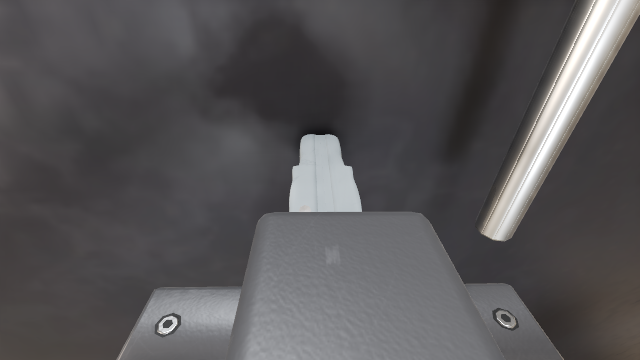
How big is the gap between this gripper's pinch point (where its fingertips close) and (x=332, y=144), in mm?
19

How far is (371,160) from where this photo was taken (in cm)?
18.1

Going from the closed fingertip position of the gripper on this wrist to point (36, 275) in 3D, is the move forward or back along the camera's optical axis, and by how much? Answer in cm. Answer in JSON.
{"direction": "forward", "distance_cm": 2.0}

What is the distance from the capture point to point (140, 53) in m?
0.127

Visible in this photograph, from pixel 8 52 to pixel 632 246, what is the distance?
0.510 meters

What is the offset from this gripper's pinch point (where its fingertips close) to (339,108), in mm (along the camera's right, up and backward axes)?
(11, 21, 10)

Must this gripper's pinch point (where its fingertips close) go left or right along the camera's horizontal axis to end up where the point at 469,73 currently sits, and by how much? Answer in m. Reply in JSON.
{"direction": "right", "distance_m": 0.084}

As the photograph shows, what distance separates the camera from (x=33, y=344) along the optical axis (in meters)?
0.225

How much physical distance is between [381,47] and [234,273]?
0.609 feet

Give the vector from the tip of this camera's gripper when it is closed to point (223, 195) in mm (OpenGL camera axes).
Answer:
(-60, -29, -9)

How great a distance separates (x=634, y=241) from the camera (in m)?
0.293

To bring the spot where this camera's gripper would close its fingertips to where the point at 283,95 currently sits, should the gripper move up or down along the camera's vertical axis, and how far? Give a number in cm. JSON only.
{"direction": "up", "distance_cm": 2.5}

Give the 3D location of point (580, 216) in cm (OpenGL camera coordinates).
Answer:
(23.3, -3.3, -25.3)

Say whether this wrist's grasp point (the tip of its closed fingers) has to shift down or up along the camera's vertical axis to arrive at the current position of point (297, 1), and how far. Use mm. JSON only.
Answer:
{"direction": "up", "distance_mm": 60}

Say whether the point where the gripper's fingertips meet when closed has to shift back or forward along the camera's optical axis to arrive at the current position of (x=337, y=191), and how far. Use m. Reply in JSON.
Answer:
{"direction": "back", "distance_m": 0.055}

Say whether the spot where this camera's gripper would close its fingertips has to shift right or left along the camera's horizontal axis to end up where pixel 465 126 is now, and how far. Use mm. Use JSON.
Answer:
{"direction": "right", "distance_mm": 92}

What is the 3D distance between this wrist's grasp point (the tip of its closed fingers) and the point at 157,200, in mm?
103

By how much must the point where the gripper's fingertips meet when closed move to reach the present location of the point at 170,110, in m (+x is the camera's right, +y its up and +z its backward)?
(-0.075, 0.016, 0.024)

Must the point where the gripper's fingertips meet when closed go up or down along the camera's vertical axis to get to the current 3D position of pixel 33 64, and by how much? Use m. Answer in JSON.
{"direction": "up", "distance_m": 0.031}

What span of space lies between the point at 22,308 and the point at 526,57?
1.207ft
